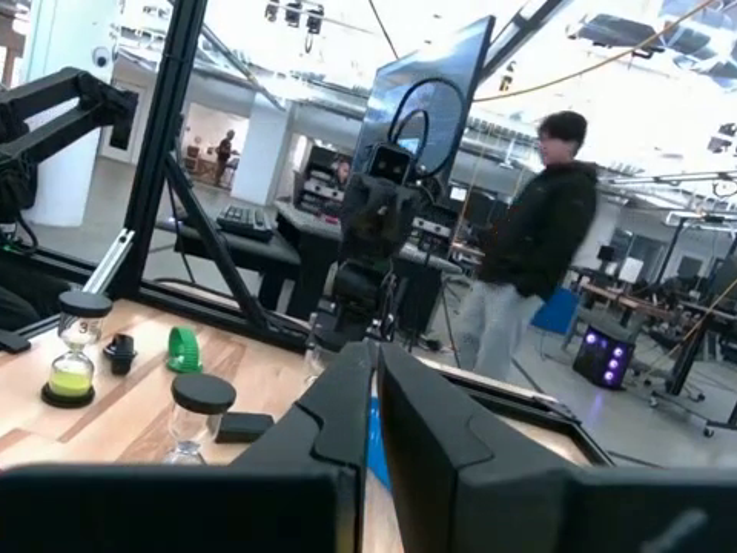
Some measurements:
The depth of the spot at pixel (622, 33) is three hundred seventy-two centimetres.
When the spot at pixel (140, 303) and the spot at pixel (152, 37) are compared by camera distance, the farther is the spot at pixel (152, 37).
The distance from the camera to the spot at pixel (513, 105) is four hundred twenty-nine centimetres.
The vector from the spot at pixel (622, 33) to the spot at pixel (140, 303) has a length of four hundred eight centimetres.
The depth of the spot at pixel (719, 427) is four hundred fifteen centimetres.
